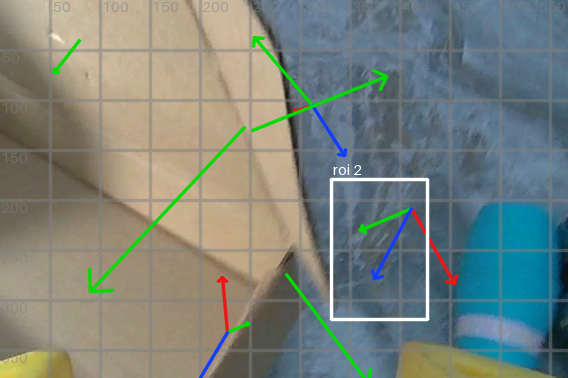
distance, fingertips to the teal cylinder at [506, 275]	208 millimetres
